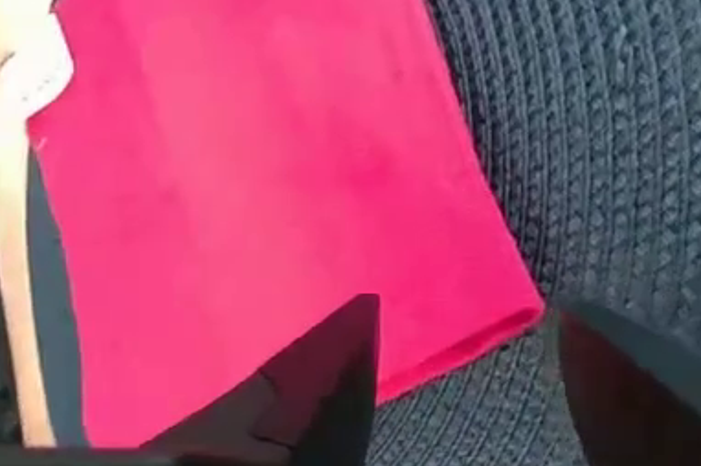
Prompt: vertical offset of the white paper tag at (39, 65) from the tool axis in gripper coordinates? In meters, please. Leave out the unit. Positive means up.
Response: +0.028

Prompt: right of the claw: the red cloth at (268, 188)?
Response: No

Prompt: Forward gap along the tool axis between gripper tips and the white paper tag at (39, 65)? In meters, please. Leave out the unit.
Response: 0.213

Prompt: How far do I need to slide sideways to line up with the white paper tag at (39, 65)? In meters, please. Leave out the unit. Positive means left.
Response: +0.208

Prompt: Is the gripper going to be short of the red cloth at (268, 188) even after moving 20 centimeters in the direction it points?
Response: No

